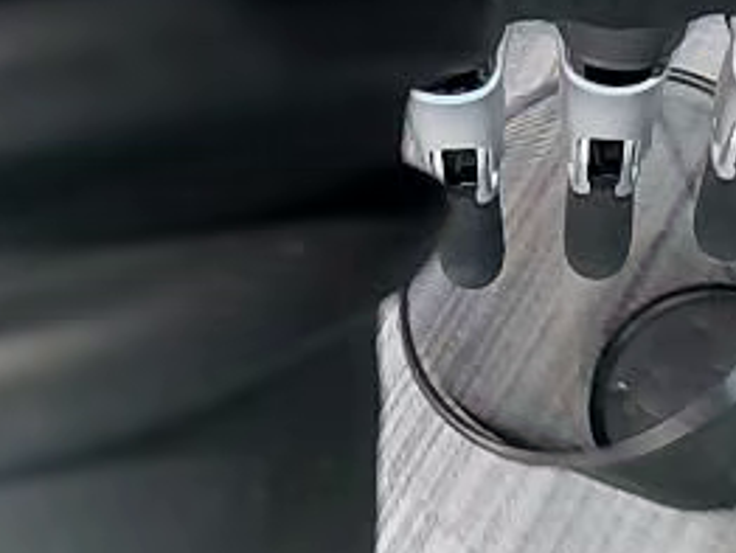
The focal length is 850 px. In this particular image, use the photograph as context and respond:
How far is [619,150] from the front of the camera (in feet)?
0.47

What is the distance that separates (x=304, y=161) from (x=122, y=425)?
19 mm

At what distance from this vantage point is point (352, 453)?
0.07 m

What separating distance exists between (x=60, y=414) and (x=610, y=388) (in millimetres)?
552

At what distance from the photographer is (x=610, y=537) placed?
569 millimetres

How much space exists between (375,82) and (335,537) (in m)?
0.03

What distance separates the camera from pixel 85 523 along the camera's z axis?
0.186 feet

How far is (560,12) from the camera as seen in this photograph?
0.07m

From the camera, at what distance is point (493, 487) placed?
64.0 centimetres

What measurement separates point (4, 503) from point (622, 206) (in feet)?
0.42

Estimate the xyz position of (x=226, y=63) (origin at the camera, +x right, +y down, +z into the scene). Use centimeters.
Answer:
(-0.7, -1.2, 5.0)

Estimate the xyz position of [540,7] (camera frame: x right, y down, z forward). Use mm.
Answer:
(15, -24, 75)

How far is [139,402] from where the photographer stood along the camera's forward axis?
55 mm

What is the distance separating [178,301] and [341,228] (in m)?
0.01

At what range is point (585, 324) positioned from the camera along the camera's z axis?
1.936 ft

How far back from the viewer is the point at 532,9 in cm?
7.6

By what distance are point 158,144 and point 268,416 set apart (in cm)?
2.0

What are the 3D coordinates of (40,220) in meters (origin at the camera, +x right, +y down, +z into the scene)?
(-0.018, -0.003, 0.053)
